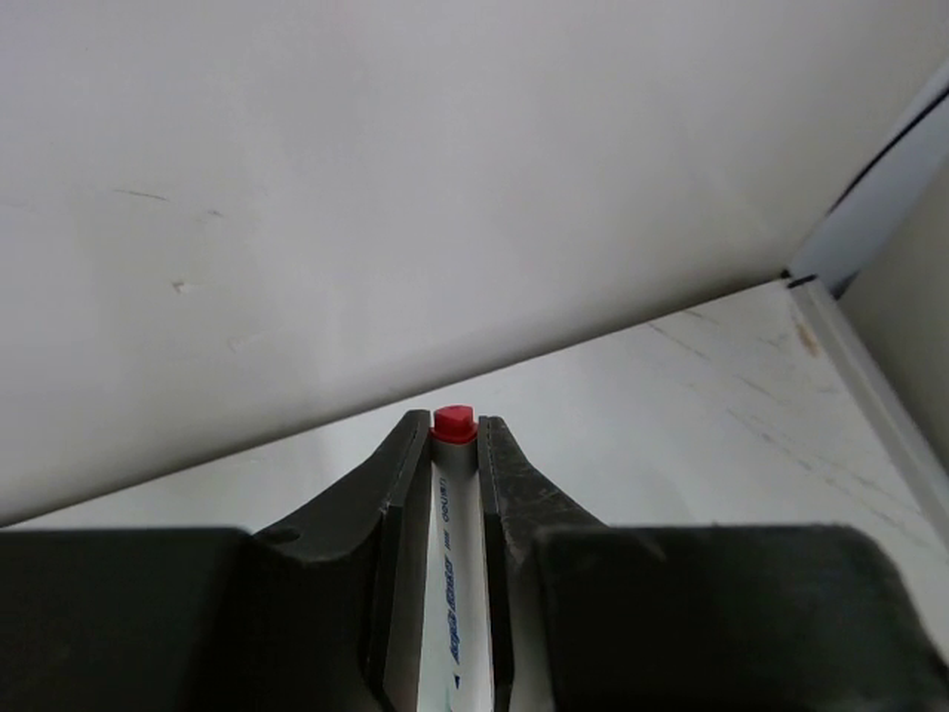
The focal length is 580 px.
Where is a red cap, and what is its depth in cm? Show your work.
Location: (452, 423)
Edge pixels: (454, 405), (454, 444)
Size in the image = 444 - 405 = 39 px
Actual size ~ 1.0 cm
Distance = focal length * actual size / size in the image = 580 * 1.0 / 39 = 14.9 cm
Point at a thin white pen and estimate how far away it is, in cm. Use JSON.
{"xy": [450, 564], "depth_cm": 15.6}
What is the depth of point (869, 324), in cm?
55.3
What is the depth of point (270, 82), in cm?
20.6
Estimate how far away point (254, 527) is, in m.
0.402
